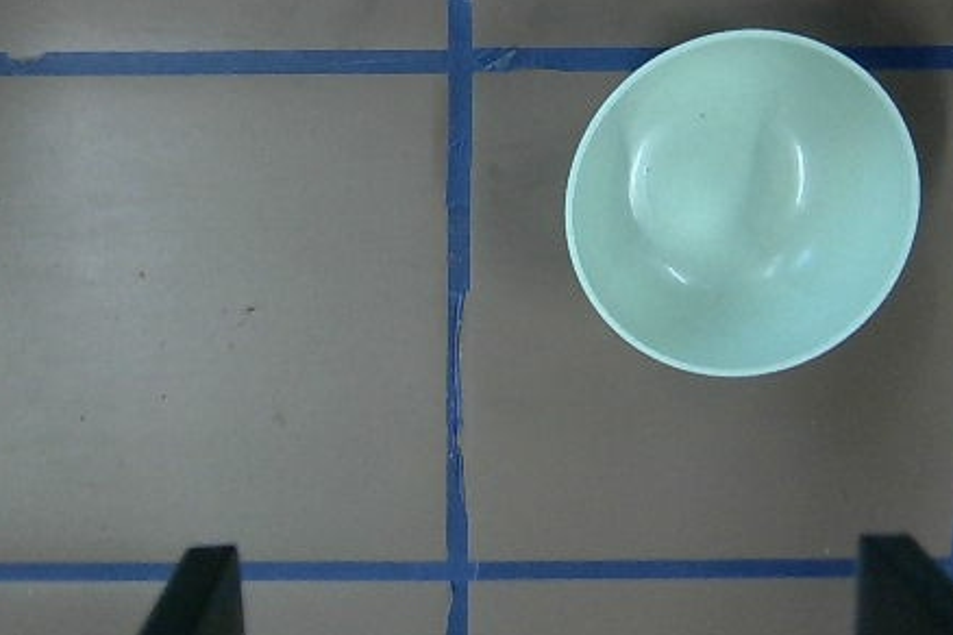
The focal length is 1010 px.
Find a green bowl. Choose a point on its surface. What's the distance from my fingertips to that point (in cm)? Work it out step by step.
Where the fingertips would meet: at (543, 564), depth ≈ 16.0 cm
Green bowl: at (740, 196), depth ≈ 43.2 cm
Forward = object depth − fingertip depth = 43.2 − 16.0 = 27.2 cm
Right of the fingertips ≈ 10.5 cm
Down from the fingertips ≈ -6.0 cm
Total distance = √(forward² + right² + down²) = √(27.2² + 10.5² + (-6.0)²) = 29.8 cm
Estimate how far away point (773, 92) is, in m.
0.412
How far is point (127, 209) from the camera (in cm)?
43.8
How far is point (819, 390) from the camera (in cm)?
45.9
